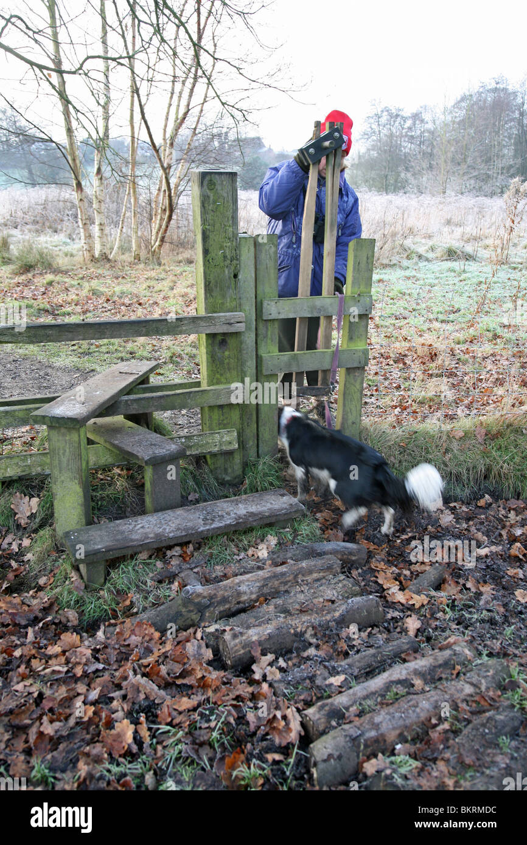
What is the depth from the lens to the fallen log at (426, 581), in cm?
364.8
